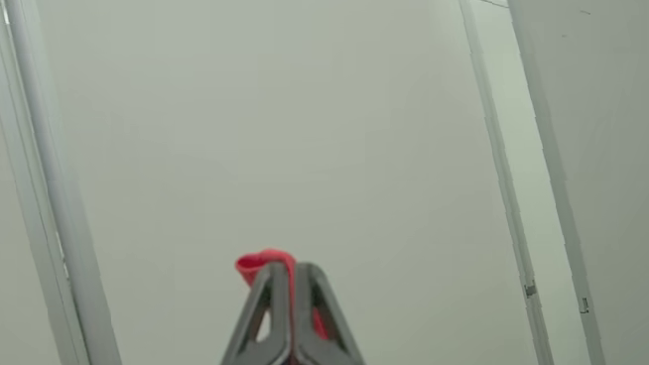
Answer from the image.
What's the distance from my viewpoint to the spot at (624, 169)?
Roughly 923mm.
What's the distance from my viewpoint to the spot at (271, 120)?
Roughly 730mm.
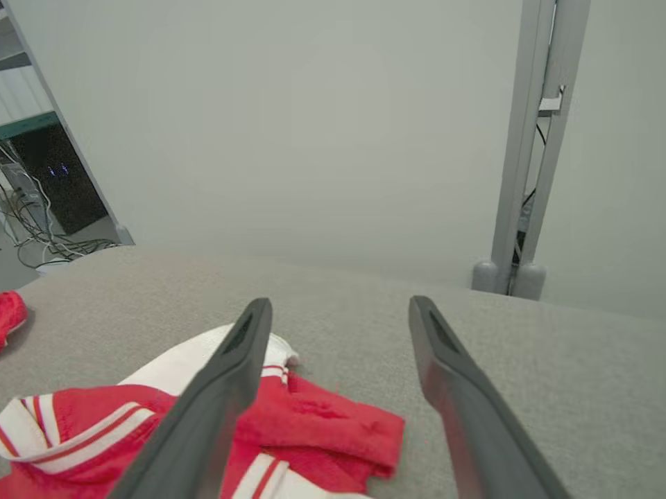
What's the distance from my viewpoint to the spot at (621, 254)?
Roughly 461mm.
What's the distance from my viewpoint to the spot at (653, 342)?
Roughly 262mm.
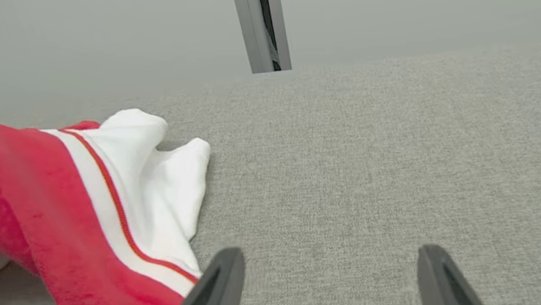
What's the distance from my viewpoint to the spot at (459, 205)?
Roughly 203mm.
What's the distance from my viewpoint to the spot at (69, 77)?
Roughly 717mm.
